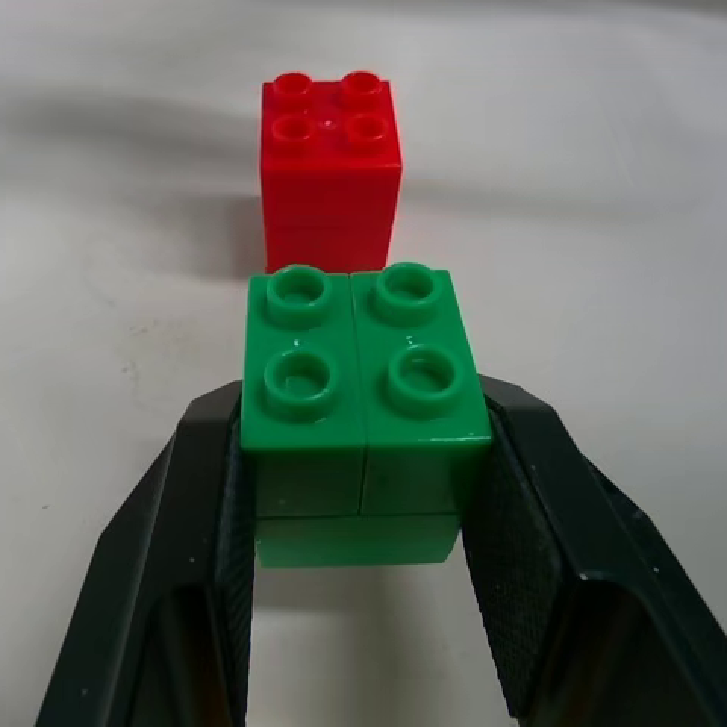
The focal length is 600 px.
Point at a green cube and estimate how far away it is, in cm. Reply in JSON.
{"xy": [302, 430], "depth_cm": 7.6}
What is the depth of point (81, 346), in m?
0.153
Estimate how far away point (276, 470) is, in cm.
7.8
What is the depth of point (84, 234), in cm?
17.3
